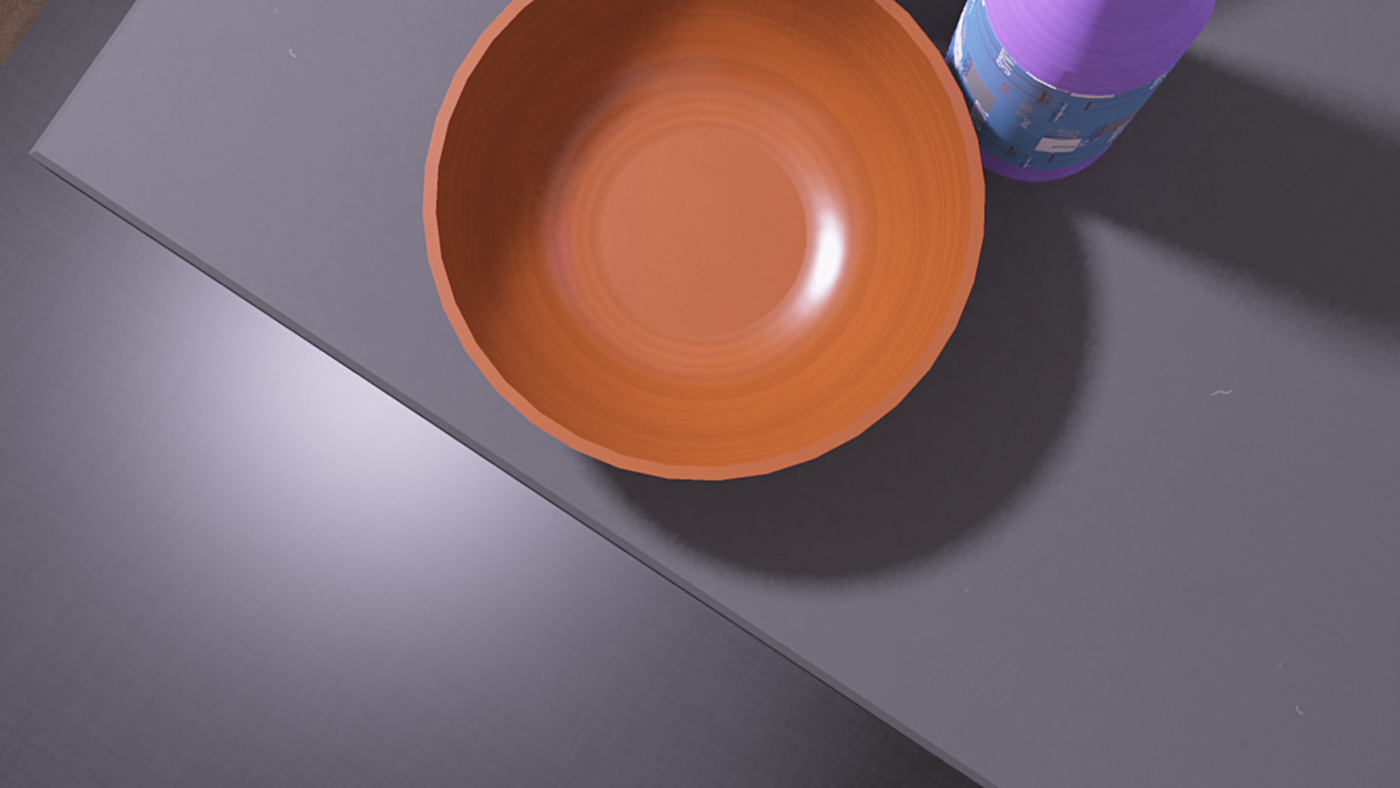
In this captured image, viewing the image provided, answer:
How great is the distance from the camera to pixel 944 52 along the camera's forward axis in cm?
59.5

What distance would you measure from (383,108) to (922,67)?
14.0 centimetres

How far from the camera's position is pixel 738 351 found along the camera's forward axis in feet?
1.907

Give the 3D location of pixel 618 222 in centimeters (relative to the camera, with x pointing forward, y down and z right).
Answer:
(58.6, -4.3, -2.0)

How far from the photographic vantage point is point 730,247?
1.919 ft

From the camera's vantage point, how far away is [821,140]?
1.919 feet

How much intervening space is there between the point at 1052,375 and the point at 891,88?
84mm

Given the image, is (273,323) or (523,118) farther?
(273,323)

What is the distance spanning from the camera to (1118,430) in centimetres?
58.4

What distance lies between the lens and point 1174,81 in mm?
594

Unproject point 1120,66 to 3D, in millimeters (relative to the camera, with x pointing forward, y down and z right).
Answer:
(482, -68, 87)

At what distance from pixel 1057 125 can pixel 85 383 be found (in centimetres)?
91.6

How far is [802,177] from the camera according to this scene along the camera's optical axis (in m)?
0.587

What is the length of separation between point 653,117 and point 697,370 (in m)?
0.065

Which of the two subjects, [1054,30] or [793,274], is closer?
[1054,30]

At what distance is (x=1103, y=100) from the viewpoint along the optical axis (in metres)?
0.505

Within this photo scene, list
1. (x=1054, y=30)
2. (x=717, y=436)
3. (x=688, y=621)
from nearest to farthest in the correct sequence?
(x=1054, y=30) < (x=717, y=436) < (x=688, y=621)

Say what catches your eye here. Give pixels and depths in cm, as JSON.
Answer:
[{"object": "bowl", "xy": [703, 223], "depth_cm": 58.6}]
